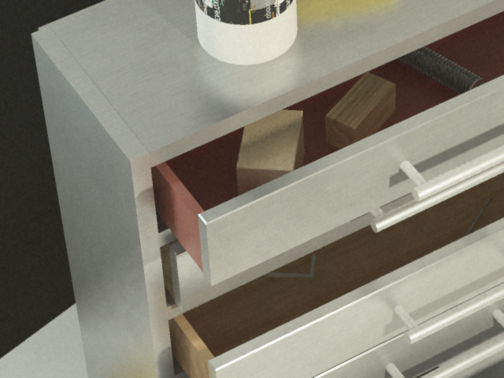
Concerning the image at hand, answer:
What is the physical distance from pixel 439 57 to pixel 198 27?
20.4cm

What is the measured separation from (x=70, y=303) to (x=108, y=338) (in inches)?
16.65

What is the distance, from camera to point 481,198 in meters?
1.742

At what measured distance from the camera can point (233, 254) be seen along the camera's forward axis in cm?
144.9

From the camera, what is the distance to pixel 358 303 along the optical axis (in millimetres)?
1585

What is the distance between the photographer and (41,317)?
209.9 cm

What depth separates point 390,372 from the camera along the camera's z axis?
5.514 ft

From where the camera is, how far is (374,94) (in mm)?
1547

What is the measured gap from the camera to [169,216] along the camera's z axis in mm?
1490

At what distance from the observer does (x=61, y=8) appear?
186.3 centimetres

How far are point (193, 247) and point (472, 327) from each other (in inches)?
13.77

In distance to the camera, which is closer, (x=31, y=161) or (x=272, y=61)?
(x=272, y=61)

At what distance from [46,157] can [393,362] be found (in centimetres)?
46.0

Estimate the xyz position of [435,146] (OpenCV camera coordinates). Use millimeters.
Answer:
(138, -32, 1495)

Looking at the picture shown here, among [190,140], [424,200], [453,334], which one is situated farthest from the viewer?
[453,334]

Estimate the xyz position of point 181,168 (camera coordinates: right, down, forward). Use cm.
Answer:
(-5.4, -1.5, 154.1)

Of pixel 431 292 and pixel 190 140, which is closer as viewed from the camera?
pixel 190 140
